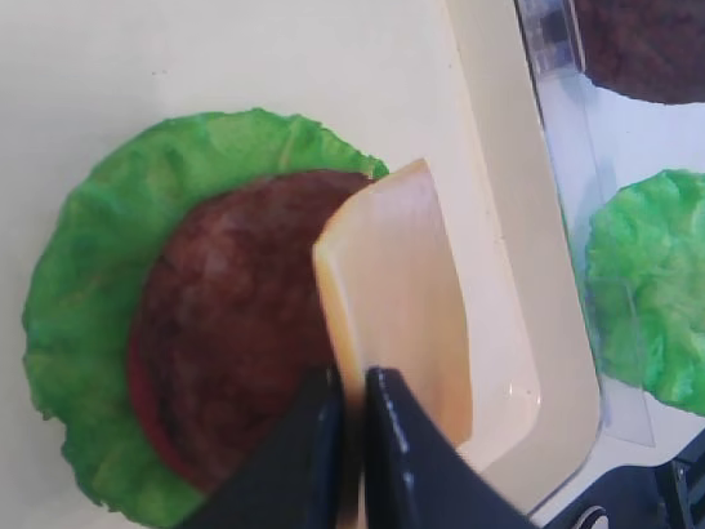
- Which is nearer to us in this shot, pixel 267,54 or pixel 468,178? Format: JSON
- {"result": "pixel 267,54"}
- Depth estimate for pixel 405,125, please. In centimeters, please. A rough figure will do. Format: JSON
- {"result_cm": 23}
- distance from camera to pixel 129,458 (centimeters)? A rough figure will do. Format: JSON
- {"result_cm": 16}
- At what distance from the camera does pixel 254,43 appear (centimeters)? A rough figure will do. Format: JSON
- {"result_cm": 20}
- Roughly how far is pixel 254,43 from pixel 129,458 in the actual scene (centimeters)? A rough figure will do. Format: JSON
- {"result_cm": 13}
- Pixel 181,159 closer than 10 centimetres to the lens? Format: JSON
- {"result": false}
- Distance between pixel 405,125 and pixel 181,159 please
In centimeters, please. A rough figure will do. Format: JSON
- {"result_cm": 10}
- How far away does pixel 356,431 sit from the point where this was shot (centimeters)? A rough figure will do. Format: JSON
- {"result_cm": 11}
